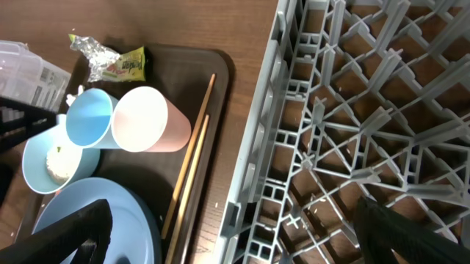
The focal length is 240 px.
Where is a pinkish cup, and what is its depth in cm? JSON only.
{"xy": [150, 127], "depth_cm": 28.1}
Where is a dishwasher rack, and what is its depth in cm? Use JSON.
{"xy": [377, 151], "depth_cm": 25.7}
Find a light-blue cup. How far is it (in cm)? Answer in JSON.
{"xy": [93, 105], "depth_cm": 31.7}
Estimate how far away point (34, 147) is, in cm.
37.6
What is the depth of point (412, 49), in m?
0.28
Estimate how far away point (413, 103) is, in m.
0.26
